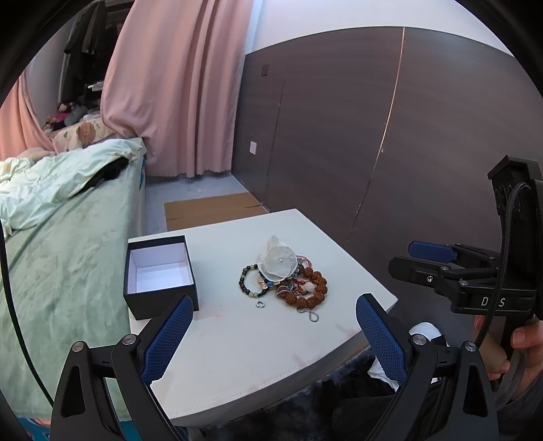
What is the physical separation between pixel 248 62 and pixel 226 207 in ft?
4.073

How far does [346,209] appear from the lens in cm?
85.1

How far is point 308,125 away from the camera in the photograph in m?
0.935

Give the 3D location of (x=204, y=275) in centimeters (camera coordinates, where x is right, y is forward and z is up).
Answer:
(-11.8, 34.4, -6.7)

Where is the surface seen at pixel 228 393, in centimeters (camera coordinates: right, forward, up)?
(-5.2, 19.1, -18.4)

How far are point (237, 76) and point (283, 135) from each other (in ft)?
2.747

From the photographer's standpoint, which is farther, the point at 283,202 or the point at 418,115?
the point at 283,202

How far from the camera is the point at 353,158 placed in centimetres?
76.0

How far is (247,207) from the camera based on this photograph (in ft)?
4.748

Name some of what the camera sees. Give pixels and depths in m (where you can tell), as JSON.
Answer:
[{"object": "dark panel wall", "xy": [373, 135], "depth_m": 0.651}, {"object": "open black box", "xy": [159, 274], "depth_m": 0.319}, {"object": "small silver ring", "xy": [260, 304]}, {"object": "white table", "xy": [237, 346], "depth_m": 0.249}]

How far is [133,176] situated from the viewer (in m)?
0.695

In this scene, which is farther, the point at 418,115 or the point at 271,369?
the point at 418,115

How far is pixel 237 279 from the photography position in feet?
1.150

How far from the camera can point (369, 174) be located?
2.355 ft

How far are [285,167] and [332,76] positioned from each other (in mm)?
592

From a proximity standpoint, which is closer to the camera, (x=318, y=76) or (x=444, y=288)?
(x=444, y=288)

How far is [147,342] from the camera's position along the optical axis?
2.55 inches

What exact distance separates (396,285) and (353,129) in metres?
0.638
